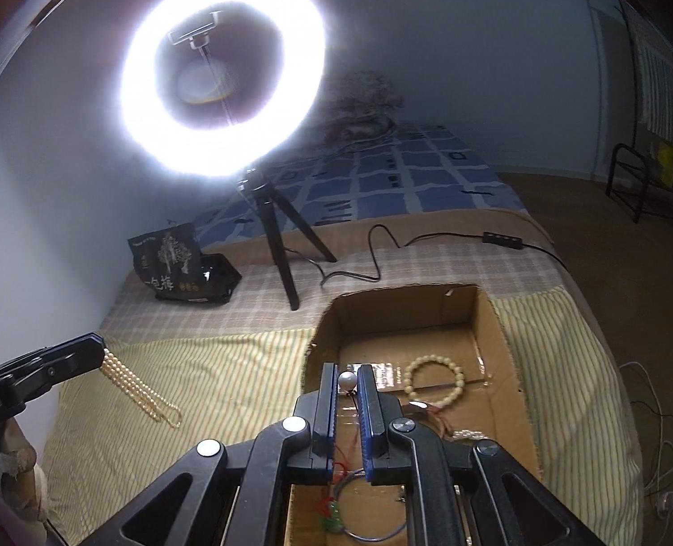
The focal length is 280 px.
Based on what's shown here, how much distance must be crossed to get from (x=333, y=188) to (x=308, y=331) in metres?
0.517

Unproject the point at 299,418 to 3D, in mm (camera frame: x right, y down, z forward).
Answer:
(-12, 46, 78)

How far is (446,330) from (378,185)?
0.508 m

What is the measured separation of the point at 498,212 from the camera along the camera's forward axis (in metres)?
0.468

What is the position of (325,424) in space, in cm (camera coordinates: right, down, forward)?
(-0.3, 4.7, 7.6)

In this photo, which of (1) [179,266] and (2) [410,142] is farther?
(2) [410,142]

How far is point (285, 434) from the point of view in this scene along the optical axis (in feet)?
0.229

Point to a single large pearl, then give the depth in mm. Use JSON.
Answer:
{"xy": [348, 381], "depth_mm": 109}

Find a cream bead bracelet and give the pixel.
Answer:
[434,377]

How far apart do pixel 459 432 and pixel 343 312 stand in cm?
17.2

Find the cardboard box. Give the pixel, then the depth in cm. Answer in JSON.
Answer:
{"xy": [497, 328], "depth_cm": 21.6}

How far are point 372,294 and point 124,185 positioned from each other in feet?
2.562

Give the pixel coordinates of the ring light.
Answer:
[219,77]

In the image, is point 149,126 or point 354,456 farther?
point 149,126

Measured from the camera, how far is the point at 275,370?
30.8 cm

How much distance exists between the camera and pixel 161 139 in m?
0.272

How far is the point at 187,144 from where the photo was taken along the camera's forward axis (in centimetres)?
28.8

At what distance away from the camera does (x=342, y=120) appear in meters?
0.928

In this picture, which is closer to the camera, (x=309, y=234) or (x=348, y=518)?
(x=348, y=518)

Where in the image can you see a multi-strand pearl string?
(137, 388)

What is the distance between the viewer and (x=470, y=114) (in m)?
1.221

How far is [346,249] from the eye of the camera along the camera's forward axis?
0.471 meters
